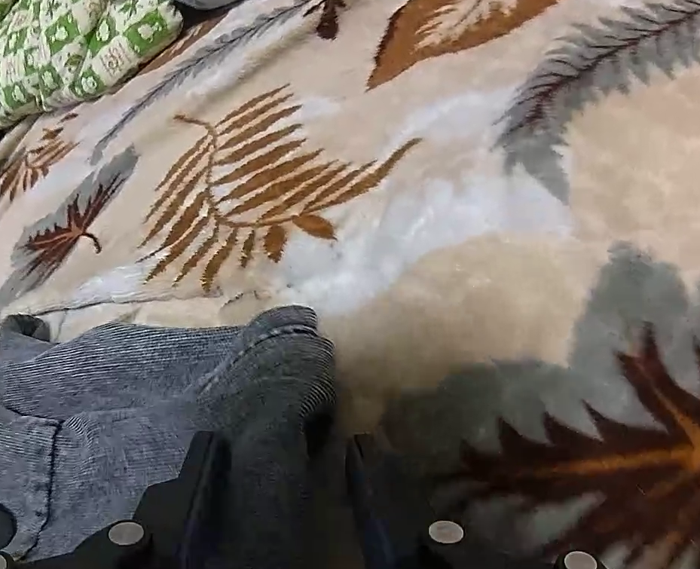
**Question:** distance camera the surface at <191, 176>
Use cm. Digits only.
**Answer:** 25

**Question:** Which is more close to camera, the surface at <621, 511> or the surface at <517, 207>?
**Answer:** surface at <621, 511>

**Question:** In this image, which is closer: the surface at <102, 116> or the surface at <80, 463>?
**Answer:** surface at <80, 463>

**Question:** Please tell me the depth of the surface at <652, 221> as seen from the camera. Use cm. Digits only.
**Answer:** 13

**Question:** How far from the camera would you say the surface at <300, 372> is (cm)? Digits only.
**Answer:** 12

**Question:** If I drew a straight line from the surface at <102, 116> to the surface at <517, 207>, how long would it be (cm)? Digits only.
**Answer:** 42

**Question:** I'm wondering how far the surface at <300, 372> is from the surface at <621, 511>. Use cm. Digits only.
**Answer:** 10

**Question:** Straight-line distance, the surface at <191, 176> to the surface at <652, 221> (cm)? Digits only.
**Answer:** 23

